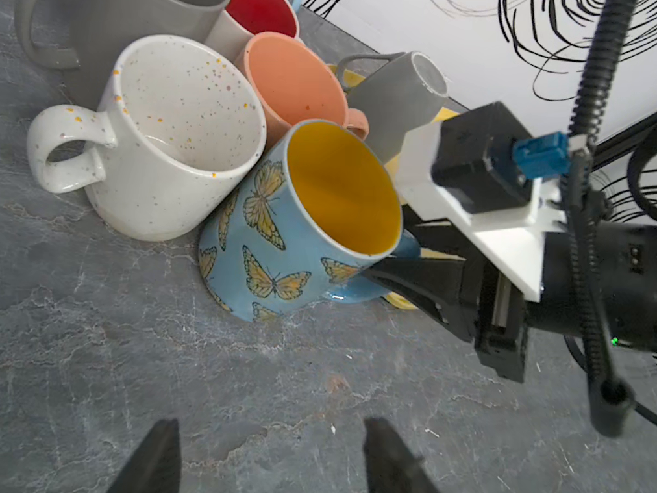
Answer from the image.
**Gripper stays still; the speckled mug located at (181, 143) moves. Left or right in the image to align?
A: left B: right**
B

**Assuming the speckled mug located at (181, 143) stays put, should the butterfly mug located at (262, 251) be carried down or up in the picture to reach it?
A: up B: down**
A

